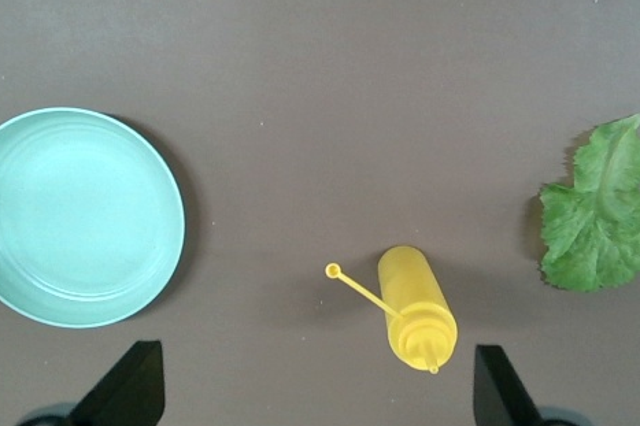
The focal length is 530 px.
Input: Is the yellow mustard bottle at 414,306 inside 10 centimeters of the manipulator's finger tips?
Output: no
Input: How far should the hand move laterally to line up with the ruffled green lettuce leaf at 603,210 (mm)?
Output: right 235 millimeters
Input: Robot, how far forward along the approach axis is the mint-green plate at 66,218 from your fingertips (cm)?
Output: 31.8 centimeters
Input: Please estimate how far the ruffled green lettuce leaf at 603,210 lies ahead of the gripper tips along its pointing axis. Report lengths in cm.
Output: 31.1 centimeters
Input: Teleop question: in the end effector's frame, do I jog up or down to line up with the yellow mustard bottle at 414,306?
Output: down
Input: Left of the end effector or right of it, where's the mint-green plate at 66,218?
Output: left
